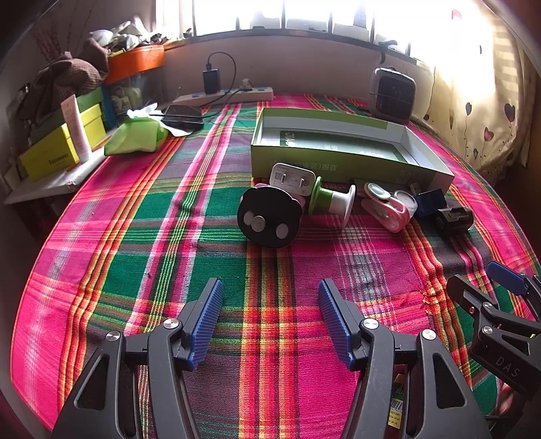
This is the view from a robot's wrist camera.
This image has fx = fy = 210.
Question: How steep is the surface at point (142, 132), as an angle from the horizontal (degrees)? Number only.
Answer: 76

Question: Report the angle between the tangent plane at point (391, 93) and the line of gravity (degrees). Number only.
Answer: 6

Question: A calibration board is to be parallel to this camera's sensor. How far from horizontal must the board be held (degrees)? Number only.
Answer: 45

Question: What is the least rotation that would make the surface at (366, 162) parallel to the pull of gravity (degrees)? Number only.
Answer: 3

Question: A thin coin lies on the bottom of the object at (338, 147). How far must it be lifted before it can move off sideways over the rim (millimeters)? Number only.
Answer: 33

